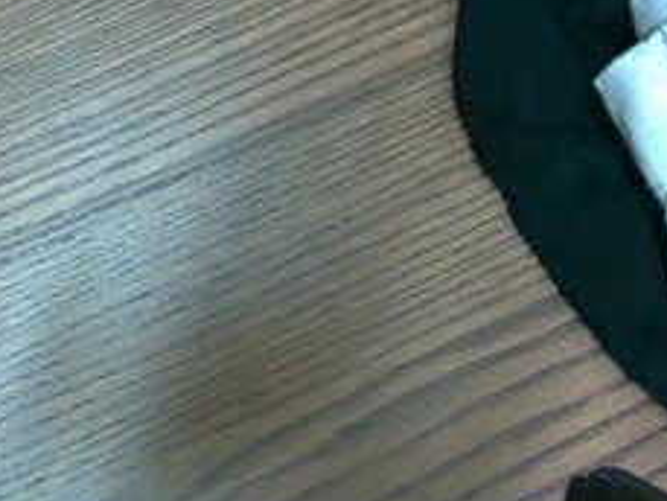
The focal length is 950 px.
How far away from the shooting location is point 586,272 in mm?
311

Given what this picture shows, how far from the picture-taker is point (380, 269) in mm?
309

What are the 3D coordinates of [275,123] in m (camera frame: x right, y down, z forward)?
(-0.019, -0.041, 0.305)

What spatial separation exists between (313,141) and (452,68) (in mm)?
50

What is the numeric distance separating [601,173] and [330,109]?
8.2 cm

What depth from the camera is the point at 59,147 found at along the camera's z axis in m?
0.29

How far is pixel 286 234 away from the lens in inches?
11.99

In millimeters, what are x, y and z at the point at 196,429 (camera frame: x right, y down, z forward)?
(-43, 56, 297)

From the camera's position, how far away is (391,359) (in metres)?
0.31

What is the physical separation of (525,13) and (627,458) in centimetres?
13.9

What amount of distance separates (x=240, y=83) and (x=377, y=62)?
0.146 ft

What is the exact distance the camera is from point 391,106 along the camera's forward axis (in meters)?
0.31

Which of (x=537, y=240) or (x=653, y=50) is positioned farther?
(x=537, y=240)

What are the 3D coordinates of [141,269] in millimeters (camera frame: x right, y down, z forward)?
(-61, 6, 296)

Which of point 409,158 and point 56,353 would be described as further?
point 409,158

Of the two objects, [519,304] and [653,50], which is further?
[519,304]

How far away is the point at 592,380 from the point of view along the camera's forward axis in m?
0.32

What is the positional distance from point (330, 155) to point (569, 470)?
119 mm

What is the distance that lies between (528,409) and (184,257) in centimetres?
11.4

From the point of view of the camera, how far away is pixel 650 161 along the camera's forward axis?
29.4cm

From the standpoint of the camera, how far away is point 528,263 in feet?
1.04
